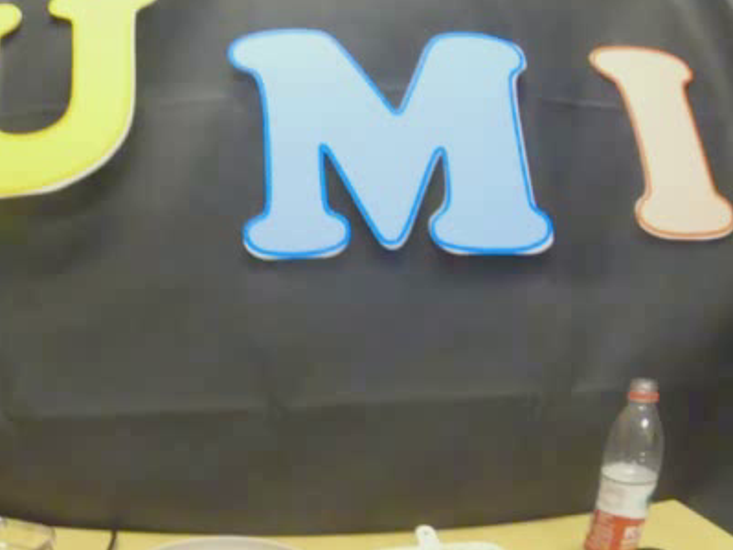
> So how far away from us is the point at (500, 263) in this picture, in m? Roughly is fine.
0.68
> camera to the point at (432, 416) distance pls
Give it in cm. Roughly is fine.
65
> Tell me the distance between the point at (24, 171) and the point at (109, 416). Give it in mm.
347
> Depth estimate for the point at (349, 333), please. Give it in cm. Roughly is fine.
64
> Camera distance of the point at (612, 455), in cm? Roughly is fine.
53
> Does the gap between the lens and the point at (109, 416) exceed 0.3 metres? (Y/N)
Y
